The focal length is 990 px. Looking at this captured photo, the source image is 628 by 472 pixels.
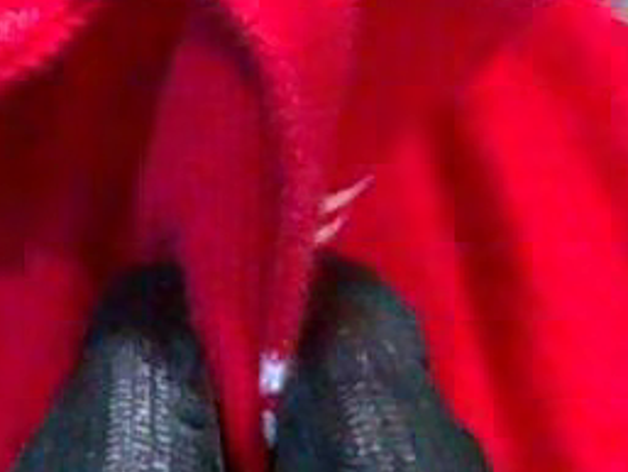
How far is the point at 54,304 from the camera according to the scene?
10.0cm

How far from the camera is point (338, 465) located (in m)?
0.065

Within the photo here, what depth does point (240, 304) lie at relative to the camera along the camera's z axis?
0.238 ft

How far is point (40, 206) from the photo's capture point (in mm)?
98

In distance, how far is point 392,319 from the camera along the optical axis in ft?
0.250

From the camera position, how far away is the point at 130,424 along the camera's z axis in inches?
2.51

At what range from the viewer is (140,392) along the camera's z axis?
6.6 centimetres

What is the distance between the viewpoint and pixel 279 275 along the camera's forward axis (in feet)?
0.233

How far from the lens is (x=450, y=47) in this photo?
3.92 inches
